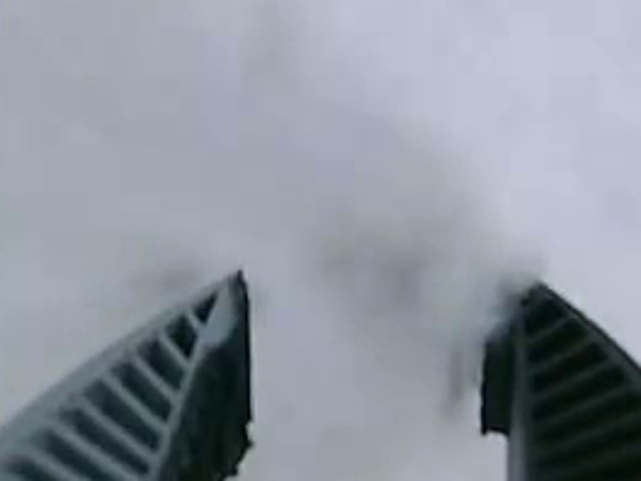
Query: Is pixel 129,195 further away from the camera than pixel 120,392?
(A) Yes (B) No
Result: (A) Yes
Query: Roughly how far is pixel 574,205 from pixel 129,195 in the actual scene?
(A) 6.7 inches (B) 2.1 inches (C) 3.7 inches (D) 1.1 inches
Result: (B) 2.1 inches
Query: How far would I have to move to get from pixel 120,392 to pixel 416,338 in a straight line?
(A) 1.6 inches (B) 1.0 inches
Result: (A) 1.6 inches
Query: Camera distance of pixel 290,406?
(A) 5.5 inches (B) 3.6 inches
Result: (A) 5.5 inches
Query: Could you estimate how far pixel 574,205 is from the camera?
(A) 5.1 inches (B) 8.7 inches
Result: (A) 5.1 inches
